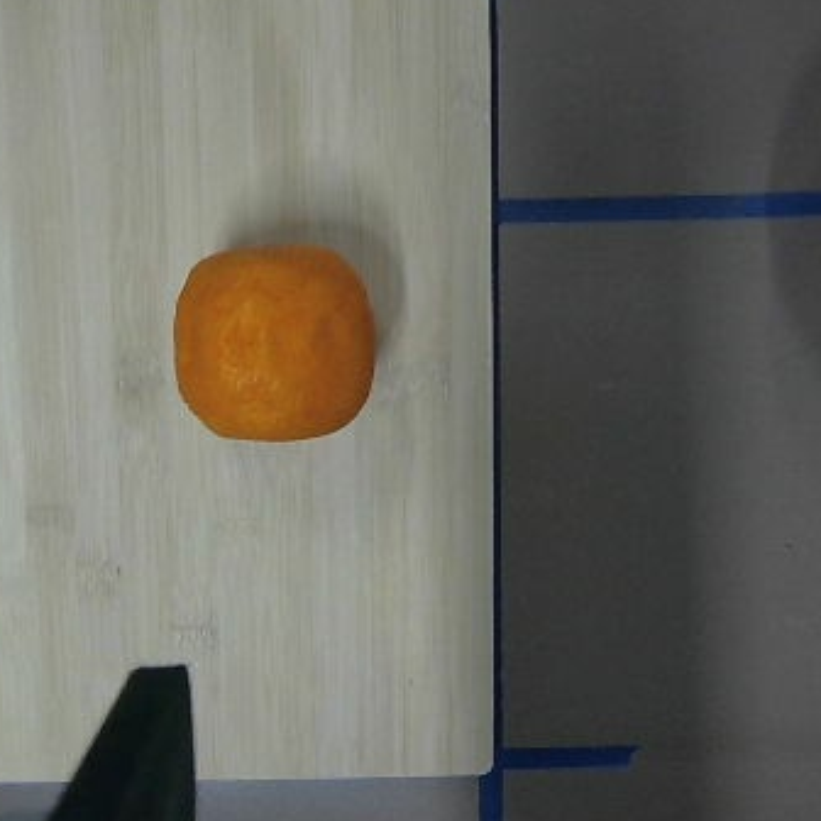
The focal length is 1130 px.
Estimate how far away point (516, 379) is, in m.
0.427
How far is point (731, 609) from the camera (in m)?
0.448
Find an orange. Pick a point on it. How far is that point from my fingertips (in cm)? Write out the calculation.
Where the fingertips would meet: at (526, 693), depth ≈ 16.0 cm
Orange: at (272, 331), depth ≈ 35.5 cm
Forward = object depth − fingertip depth = 35.5 − 16.0 = 19.5 cm
Right of the fingertips ≈ -6.6 cm
Down from the fingertips ≈ -4.3 cm
Distance = √(forward² + right² + down²) = √(19.5² + (-6.6)² + (-4.3)²) = 21.0 cm
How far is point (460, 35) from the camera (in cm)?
39.0
